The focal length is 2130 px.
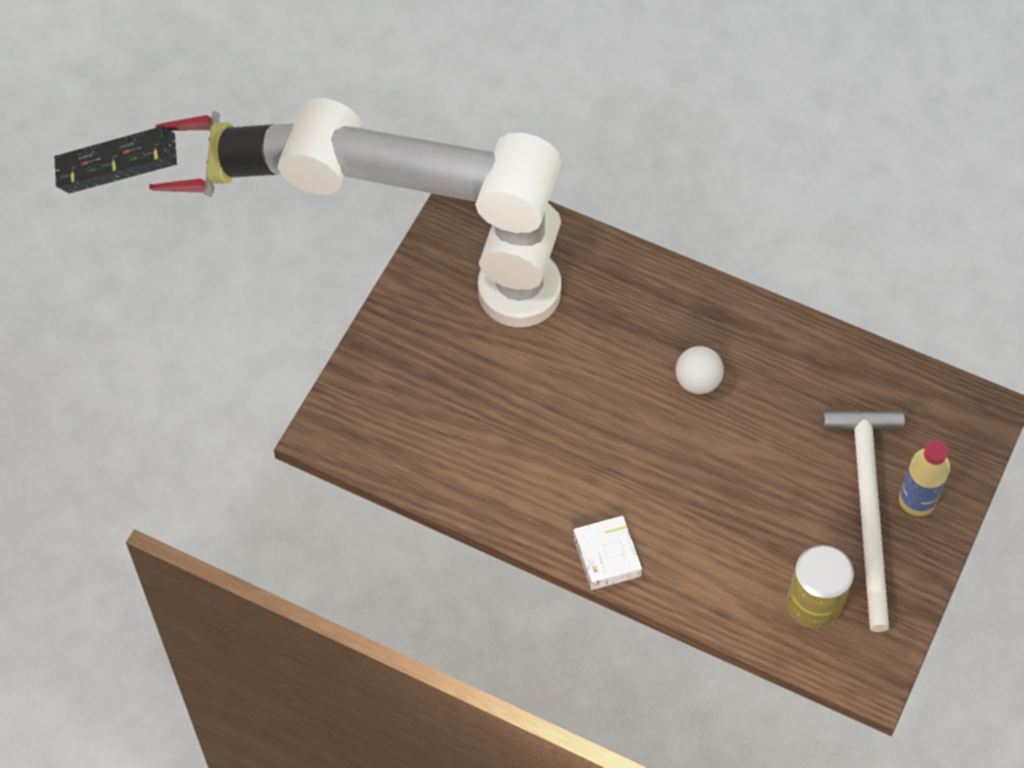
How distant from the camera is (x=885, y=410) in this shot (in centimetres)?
298.1

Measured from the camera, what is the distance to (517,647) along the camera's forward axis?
3.661 m

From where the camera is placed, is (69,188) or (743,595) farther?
(69,188)

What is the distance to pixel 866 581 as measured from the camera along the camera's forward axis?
283.9cm

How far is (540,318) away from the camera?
303.4cm

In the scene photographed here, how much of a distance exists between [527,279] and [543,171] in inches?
7.63

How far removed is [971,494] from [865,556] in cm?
18.7

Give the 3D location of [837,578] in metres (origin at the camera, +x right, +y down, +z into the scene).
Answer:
(0.419, 0.250, 2.736)

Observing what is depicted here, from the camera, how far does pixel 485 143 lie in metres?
4.174

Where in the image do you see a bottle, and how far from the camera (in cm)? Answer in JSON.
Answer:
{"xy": [925, 479], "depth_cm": 281.1}

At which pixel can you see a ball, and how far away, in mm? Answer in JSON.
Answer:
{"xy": [699, 370], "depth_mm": 2939}

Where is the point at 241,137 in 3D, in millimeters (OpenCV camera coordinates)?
(-374, -341, 2942)

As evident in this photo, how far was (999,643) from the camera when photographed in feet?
12.036

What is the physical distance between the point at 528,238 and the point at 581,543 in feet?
1.374

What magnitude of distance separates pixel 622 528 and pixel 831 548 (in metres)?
0.285

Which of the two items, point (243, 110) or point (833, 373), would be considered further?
point (243, 110)

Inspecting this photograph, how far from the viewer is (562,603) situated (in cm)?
370.1

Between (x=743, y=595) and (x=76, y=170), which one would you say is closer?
(x=743, y=595)

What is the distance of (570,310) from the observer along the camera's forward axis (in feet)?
10.031
